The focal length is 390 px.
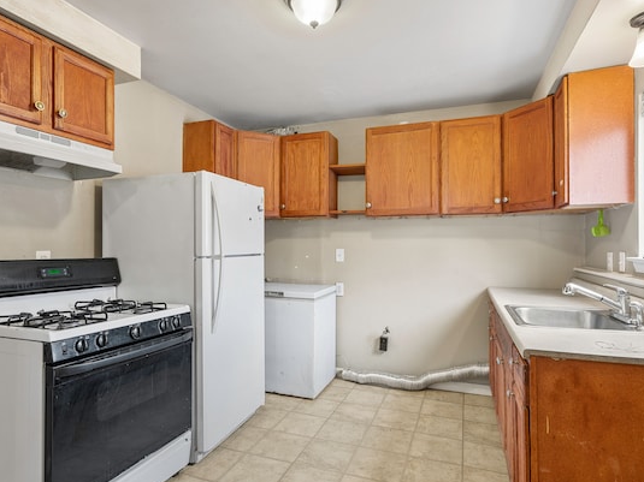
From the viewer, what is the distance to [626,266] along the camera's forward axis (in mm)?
2242

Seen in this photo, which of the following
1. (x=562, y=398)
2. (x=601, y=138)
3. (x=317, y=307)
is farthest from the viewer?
(x=317, y=307)

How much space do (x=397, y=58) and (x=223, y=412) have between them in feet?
8.02

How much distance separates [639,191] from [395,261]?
5.97 feet

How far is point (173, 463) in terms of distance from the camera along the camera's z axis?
204 centimetres

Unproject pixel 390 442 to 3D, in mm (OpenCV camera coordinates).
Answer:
(431, 1266, 2483)

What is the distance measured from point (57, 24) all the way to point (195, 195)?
3.35 feet

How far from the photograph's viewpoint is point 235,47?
236 cm

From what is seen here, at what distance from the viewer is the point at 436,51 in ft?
7.89

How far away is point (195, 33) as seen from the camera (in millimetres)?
2192

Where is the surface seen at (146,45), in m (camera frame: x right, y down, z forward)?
(-1.04, -1.17, 2.33)

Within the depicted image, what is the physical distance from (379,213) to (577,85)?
1.54 meters

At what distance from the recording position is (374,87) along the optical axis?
295 cm

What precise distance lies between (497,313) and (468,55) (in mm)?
1599

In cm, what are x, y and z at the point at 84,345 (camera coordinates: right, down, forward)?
(-94, 42, 157)

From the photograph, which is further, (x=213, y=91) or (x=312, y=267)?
(x=312, y=267)

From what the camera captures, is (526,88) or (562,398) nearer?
(562,398)

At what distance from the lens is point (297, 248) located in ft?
12.6

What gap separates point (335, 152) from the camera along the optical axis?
11.9 feet

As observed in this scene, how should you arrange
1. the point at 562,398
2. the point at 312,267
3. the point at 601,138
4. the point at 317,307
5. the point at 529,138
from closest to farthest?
the point at 562,398, the point at 601,138, the point at 529,138, the point at 317,307, the point at 312,267

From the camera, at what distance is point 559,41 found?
2.23m

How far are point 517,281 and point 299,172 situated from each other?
2.03m

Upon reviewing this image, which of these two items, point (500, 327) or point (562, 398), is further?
point (500, 327)
